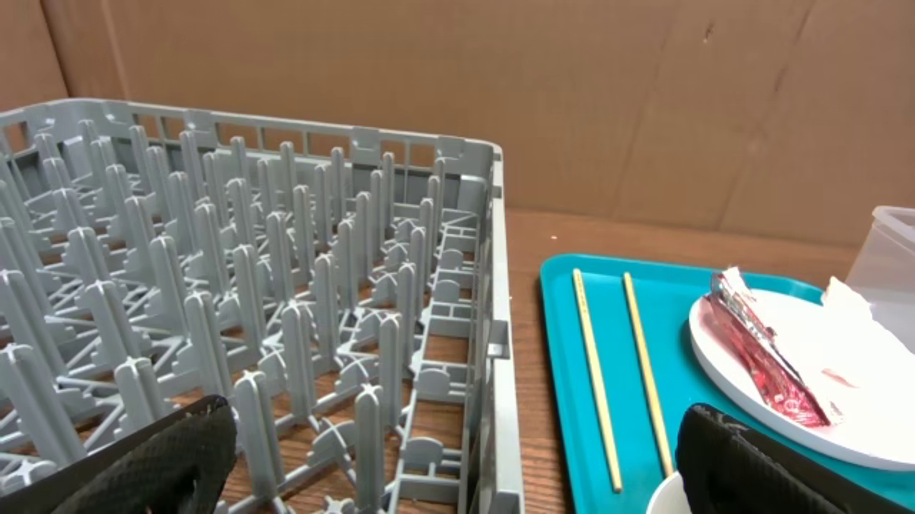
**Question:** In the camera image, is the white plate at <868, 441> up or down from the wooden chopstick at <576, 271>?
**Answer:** down

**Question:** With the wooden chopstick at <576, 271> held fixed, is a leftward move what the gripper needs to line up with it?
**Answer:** no

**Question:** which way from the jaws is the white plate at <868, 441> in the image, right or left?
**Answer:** right

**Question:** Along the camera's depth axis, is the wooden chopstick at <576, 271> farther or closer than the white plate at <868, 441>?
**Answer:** farther

